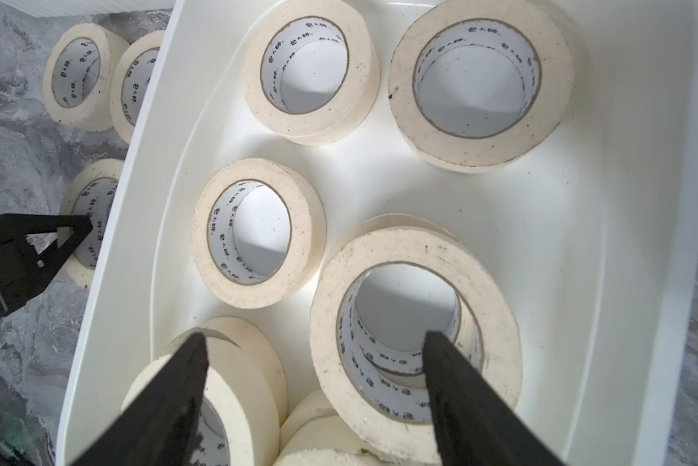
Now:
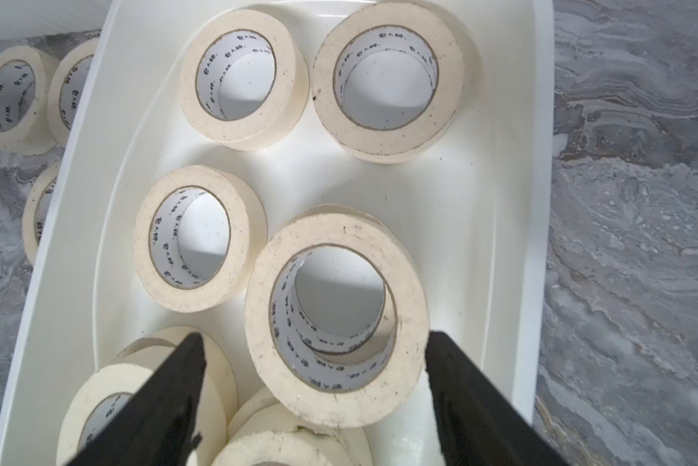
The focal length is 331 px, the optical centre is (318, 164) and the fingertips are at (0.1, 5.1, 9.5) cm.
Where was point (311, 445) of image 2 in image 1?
out of view
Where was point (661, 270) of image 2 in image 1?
out of view
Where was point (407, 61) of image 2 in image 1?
[496, 59]
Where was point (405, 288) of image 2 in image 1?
[495, 322]
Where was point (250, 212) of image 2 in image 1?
[313, 213]
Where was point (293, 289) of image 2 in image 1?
[355, 299]
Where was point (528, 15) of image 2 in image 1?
[682, 17]
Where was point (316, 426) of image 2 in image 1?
[382, 453]
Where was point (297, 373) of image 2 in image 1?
[364, 395]
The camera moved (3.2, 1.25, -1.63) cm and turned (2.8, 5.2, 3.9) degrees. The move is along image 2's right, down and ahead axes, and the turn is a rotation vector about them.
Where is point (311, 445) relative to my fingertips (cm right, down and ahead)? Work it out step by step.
In image 1: out of view, so can't triangulate
Estimated depth ≈ 19.5 cm
Right of the camera ≈ -0.4 cm
Down from the camera ≈ 15.5 cm
From the fingertips = (right, down, depth) - fingertips = (-0.4, 15.5, 19.5) - (0.1, 5.1, 9.5) = (-0.5, 10.4, 10.0) cm
Between the fingers? no
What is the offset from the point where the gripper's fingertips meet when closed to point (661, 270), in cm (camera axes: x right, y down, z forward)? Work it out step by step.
In image 1: out of view, so can't triangulate
Estimated depth ≈ 22.4 cm
Right of the camera ≈ 23.4 cm
Down from the camera ≈ 6.7 cm
From the fingertips = (right, down, depth) - fingertips = (23.4, 6.7, 22.4) - (0.1, 5.1, 9.5) = (23.3, 1.6, 12.9) cm
Between the fingers? no
